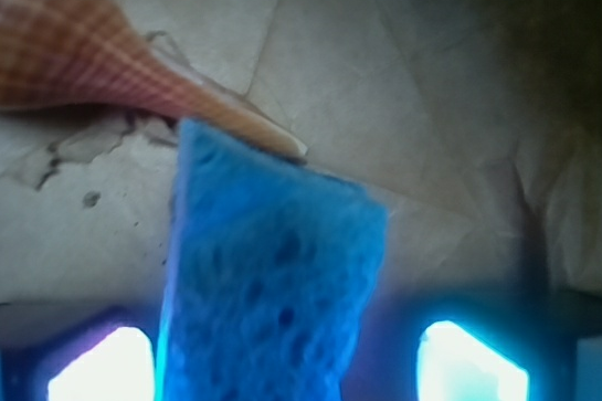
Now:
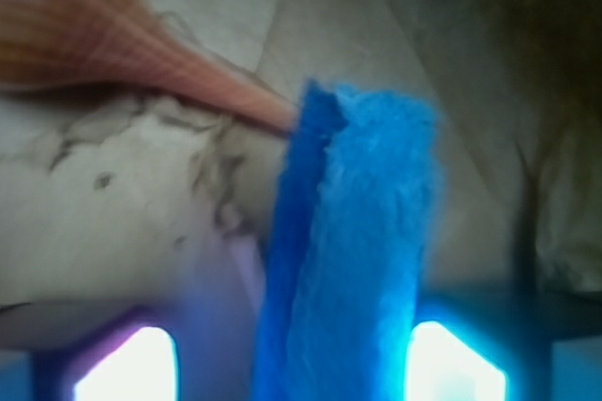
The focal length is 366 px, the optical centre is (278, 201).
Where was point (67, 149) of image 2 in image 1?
[55, 168]
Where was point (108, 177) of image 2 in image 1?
[97, 196]
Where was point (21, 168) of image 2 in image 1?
[8, 186]
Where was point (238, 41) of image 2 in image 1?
[229, 60]
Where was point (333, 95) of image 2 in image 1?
moved
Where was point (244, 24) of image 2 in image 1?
[236, 44]
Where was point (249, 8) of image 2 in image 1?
[241, 27]
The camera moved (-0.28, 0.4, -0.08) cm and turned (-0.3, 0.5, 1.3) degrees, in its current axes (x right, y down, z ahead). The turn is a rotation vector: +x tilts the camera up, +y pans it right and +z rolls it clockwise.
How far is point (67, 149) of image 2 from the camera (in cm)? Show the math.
Match in image 1: (55, 168)
Lens distortion: too large to triangulate
Depth by eye ≈ 6.3 cm
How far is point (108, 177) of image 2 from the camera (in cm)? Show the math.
Match in image 1: (97, 196)
Lens distortion: small
Without the rotation = (97, 196) rotated by (0.3, -0.5, -1.3) degrees = (93, 198)
Disparity in y = 198 - 177 = 21 px
Pixels from centre = 198 - 201 = -3 px
Depth = (focal length * move down - pixels from centre * move ahead) / disparity = (366 * 0.4 - (-3) * (-0.08)) / 21 = (146.4 - 0.24) / 21 = 146.16 / 21 = 7.0 cm
